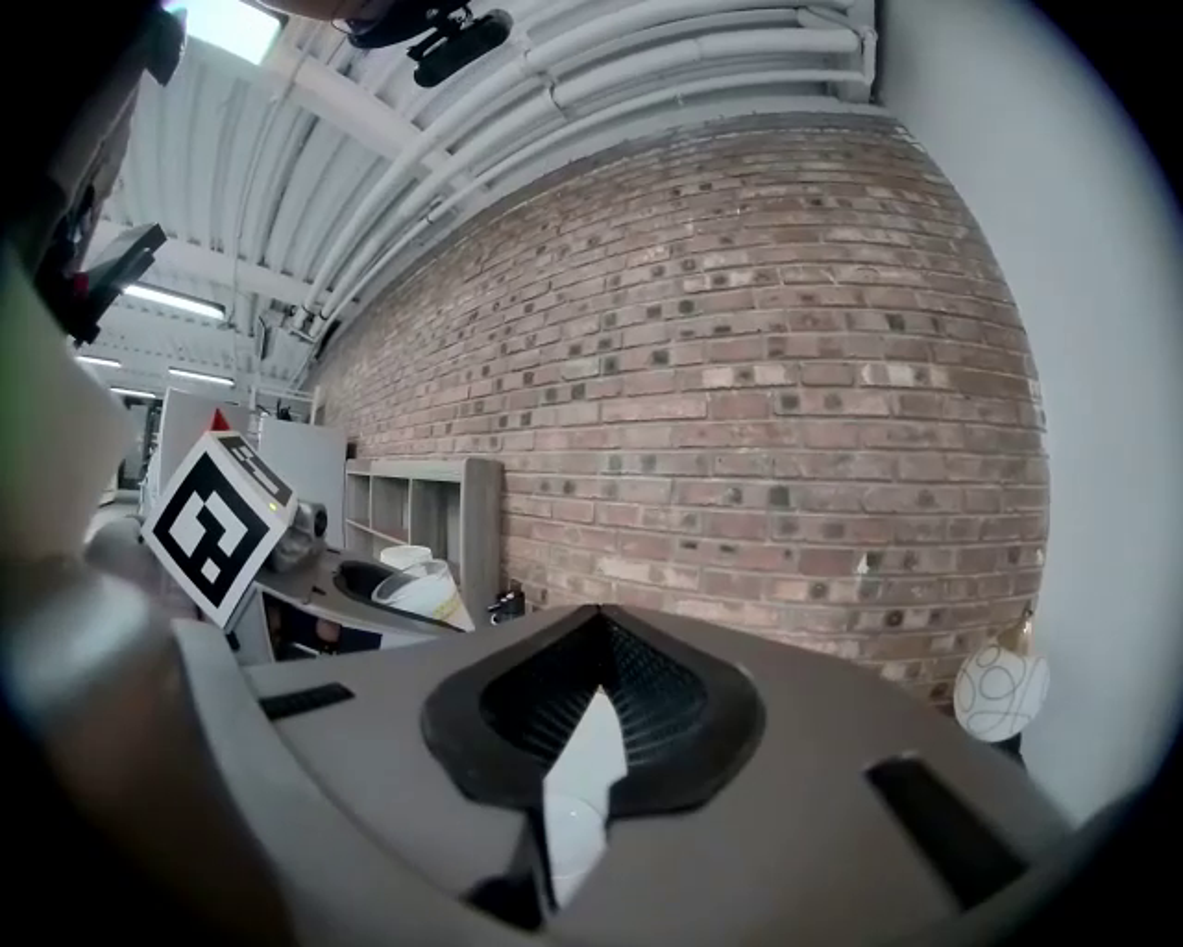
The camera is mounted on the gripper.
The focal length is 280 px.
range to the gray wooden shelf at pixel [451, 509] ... 83.3 centimetres
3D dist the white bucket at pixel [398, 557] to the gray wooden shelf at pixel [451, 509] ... 33.7 centimetres
